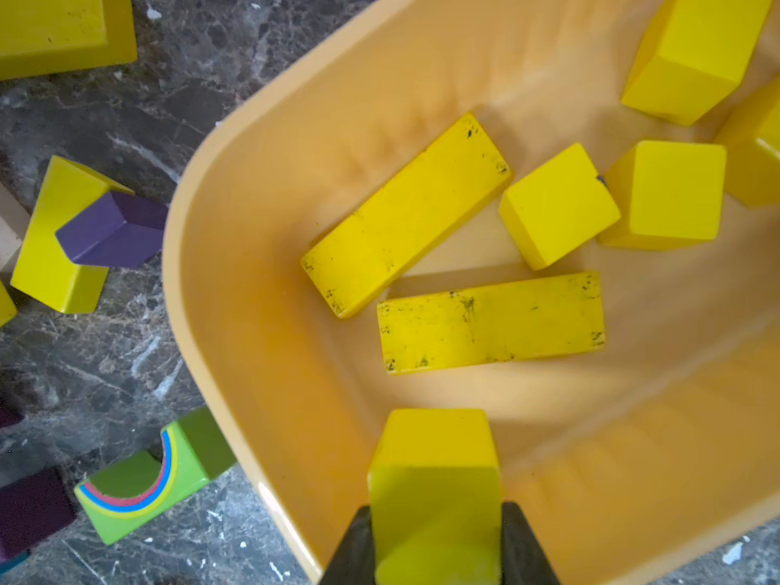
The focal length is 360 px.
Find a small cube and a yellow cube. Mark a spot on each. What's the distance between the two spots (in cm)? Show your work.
Small cube: pixel (559, 206), depth ≈ 12.7 cm
Yellow cube: pixel (434, 474), depth ≈ 8.0 cm
Offset in the image plane ≈ 8.1 cm
Depth offset = 12.7 - 8.0 = 4.7 cm
Straight-line distance = √(offset in the image plane² + depth offset²) = √(8.1² + 4.7²) = 9.4 cm
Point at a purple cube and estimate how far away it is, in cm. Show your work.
Pixel: (113, 235)
Edge pixels: (108, 266), (114, 190)
Apparent size = √((114 - 108)² + (266 - 190)²) = 76 px
Actual size ≈ 3.4 cm
Depth = focal length × actual size / apparent size = 360 × 3.4 / 76 = 16.1 cm
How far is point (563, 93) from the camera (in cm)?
15.3
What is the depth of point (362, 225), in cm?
14.8
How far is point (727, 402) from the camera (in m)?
0.13
